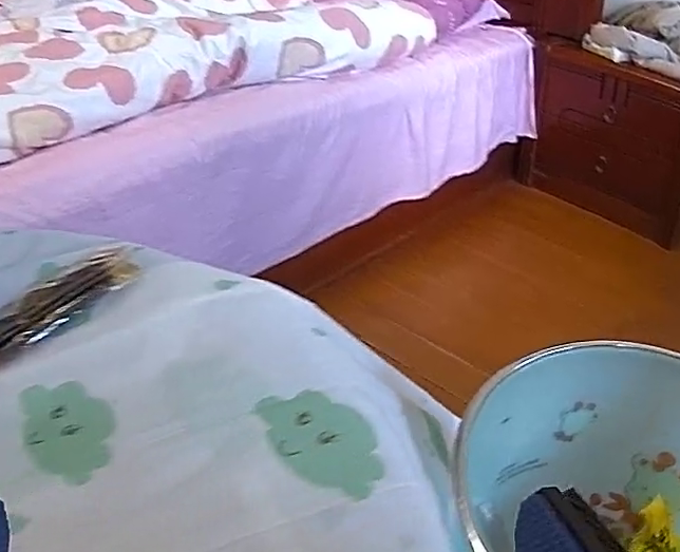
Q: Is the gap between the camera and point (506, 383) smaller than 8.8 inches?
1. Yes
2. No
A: 2.
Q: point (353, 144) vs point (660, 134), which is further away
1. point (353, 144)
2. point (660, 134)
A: 2.
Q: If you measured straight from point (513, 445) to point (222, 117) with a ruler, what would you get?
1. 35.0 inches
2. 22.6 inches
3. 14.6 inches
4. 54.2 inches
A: 1.
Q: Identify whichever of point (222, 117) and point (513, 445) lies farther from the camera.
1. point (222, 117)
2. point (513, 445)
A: 1.
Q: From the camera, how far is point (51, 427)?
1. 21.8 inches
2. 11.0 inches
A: 2.
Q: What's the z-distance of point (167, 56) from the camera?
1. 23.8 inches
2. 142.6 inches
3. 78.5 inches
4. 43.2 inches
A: 4.
